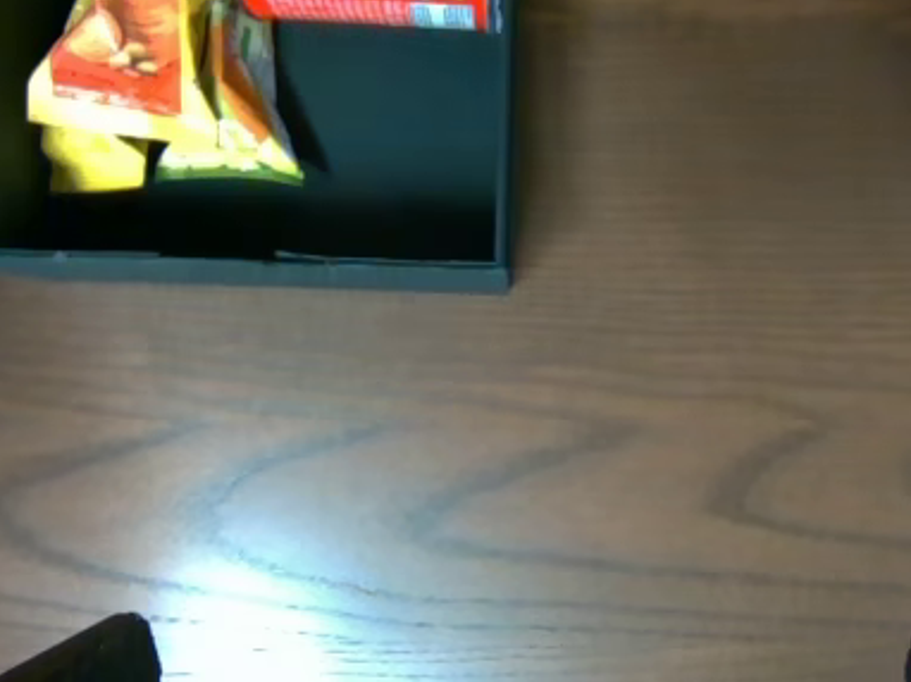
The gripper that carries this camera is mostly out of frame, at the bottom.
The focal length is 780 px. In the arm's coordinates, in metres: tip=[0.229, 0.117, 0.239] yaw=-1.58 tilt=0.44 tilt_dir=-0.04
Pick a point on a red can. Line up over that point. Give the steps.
Red can: pixel (420, 1)
Spot straight below the gripper: (518, 471)
Offset right in the picture ≈ -0.038 m
Offset up in the picture ≈ 0.183 m
Picture right, in the arm's axes = (cos(yaw), sin(yaw)) = (cos(-1.58), sin(-1.58)) = (-0.009, -1.000)
Picture up, in the arm's axes = (-sin(yaw), cos(yaw)) = (1.000, -0.009)
Move = offset right × picture right + offset up × picture up = -0.038 × (-0.009, -1.000) + 0.183 × (1.000, -0.009) = (0.183, 0.036) m
New position = tip + move = (0.229, 0.117) + (0.183, 0.036) = (0.412, 0.153) m
Length of the move = √(0.183² + 0.036²) = 0.187 m
Lined up already (within 0.02 m)? 0.187 ≥ 0.02, so no
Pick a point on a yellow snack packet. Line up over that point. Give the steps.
Yellow snack packet: pixel (251, 151)
Spot straight below the gripper: (518, 471)
Offset right in the picture ≈ -0.107 m
Offset up in the picture ≈ 0.132 m
Picture right, in the arm's axes = (cos(yaw), sin(yaw)) = (cos(-1.58), sin(-1.58)) = (-0.009, -1.000)
Picture up, in the arm's axes = (-sin(yaw), cos(yaw)) = (1.000, -0.009)
Move = offset right × picture right + offset up × picture up = -0.107 × (-0.009, -1.000) + 0.132 × (1.000, -0.009) = (0.133, 0.106) m
New position = tip + move = (0.229, 0.117) + (0.133, 0.106) = (0.362, 0.223) m
Length of the move = √(0.133² + 0.106²) = 0.170 m
Lined up already (within 0.02 m)? 0.170 ≥ 0.02, so no
